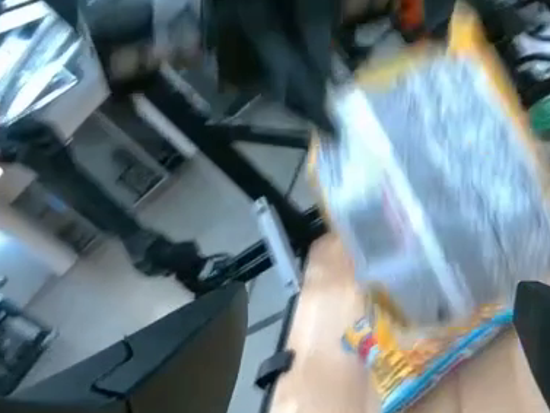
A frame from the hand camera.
the spot at pixel <371, 114> distance from lens - 0.214 m
the spot at pixel <499, 247> → the spot at pixel <86, 40> length - 0.209 m
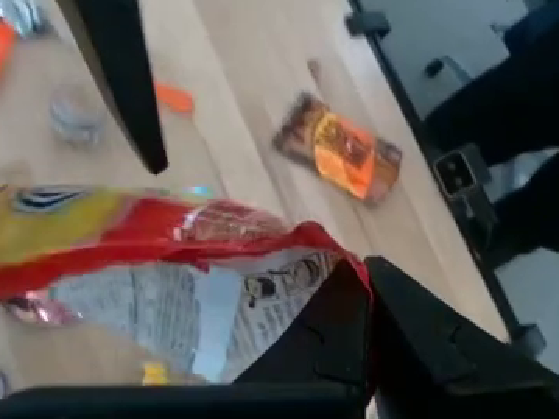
the spot at pixel <10, 94> distance from lens - 0.414 m
the spot at pixel <301, 267> → the spot at pixel <371, 320> length - 0.026 m
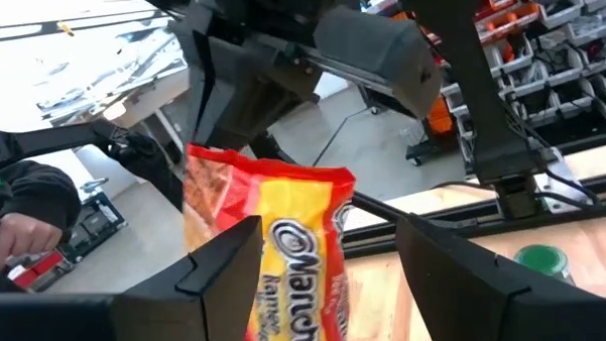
the spot at pixel <329, 65> distance from lens - 0.126 m
the spot at pixel <194, 89> → the spot at pixel <459, 121> length - 2.138 m
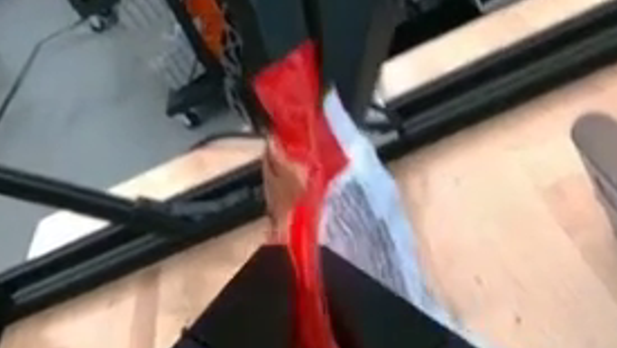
the spot at pixel <247, 23> distance from lens - 0.162 m
the spot at pixel <517, 126> → the spot at pixel <131, 218> length - 0.355 m
